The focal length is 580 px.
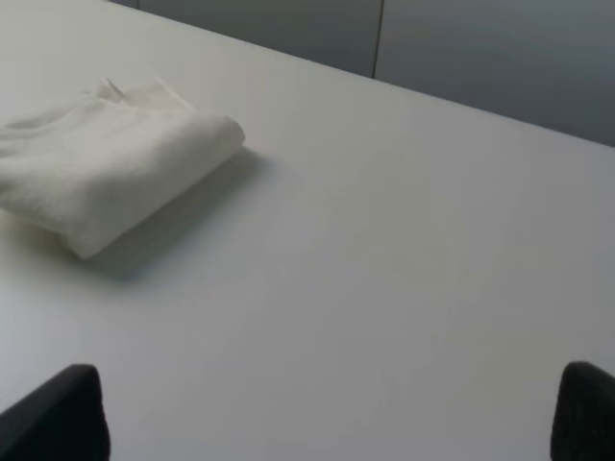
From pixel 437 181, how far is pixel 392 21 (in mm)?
338

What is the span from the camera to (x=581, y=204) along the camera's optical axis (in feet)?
1.857

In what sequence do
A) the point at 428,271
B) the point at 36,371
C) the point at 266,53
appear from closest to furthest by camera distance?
the point at 36,371
the point at 428,271
the point at 266,53

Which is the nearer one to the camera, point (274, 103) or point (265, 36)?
point (274, 103)

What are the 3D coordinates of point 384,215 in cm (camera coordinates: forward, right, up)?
(54.4, 7.5, 1.8)

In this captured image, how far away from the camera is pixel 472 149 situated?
2.031ft

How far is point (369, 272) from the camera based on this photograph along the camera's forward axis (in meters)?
0.496

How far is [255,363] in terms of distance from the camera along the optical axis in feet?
1.406

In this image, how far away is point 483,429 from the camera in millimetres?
403

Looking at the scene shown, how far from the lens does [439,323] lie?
46.3 cm

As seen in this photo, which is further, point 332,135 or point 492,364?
point 332,135

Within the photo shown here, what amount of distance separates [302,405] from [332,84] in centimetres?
41.7

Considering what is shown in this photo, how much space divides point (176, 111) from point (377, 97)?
0.239 m

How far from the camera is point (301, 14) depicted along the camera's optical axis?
86.6 centimetres

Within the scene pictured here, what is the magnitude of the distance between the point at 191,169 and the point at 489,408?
0.321m

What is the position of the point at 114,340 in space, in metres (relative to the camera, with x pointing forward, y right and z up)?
(0.439, -0.144, -0.080)

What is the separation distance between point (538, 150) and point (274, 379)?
0.390 meters

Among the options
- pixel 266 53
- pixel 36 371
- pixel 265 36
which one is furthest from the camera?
pixel 265 36

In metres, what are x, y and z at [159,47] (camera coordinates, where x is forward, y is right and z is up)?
(0.733, -0.183, 0.235)

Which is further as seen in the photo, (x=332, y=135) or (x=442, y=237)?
(x=332, y=135)

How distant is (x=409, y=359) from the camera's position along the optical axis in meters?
0.439

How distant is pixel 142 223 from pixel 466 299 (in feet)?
0.951

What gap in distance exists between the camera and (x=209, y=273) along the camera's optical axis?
48.6 cm
